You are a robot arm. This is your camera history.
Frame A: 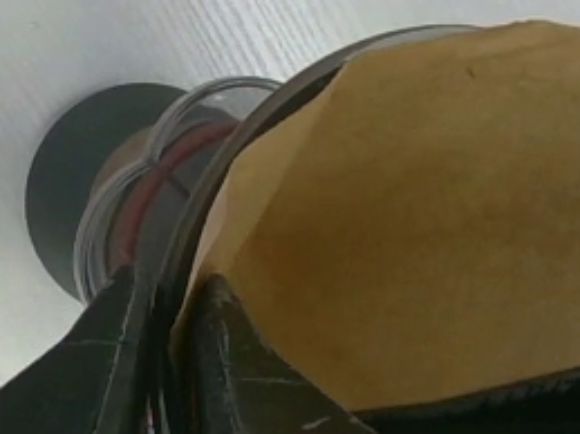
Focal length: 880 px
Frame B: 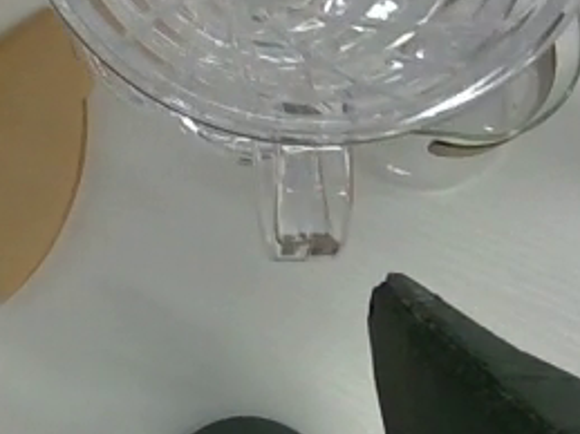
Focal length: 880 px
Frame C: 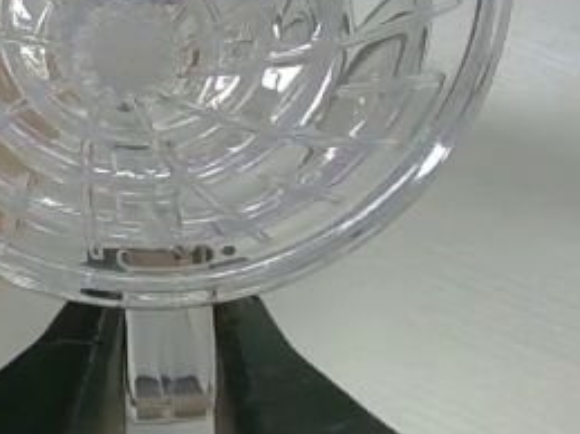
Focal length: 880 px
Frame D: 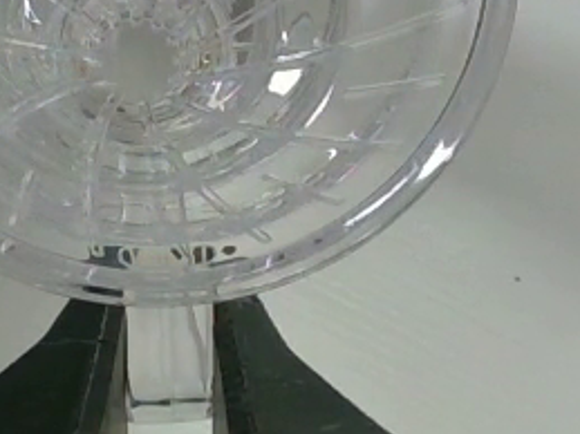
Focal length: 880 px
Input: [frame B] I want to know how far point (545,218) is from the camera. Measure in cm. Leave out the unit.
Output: 44.5
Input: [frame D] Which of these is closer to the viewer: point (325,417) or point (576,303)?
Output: point (325,417)
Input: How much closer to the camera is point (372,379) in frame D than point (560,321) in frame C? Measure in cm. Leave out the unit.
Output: 9.2
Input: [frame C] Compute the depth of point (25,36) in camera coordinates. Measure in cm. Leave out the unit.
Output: 15.3
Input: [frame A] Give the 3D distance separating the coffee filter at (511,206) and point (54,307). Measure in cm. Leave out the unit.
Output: 20.9
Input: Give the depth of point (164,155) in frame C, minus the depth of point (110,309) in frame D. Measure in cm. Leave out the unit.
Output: 3.6
